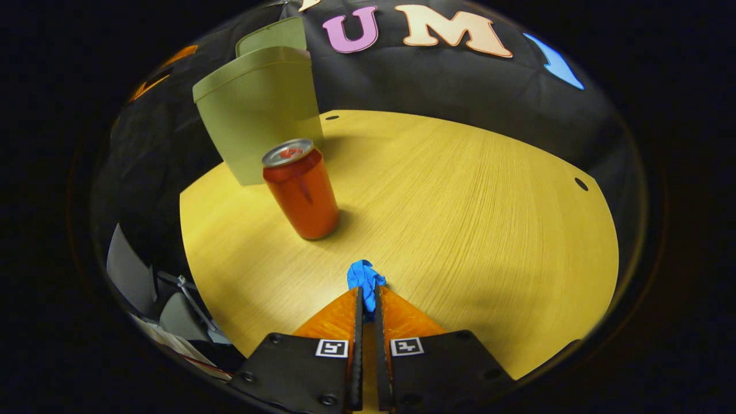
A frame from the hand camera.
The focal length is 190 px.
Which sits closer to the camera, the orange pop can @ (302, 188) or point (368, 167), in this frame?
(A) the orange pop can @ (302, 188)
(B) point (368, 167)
A
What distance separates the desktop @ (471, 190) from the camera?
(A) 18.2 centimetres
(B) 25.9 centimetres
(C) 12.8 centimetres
B
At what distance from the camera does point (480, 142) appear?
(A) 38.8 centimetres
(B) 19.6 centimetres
A
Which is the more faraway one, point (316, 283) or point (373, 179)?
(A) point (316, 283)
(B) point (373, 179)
B
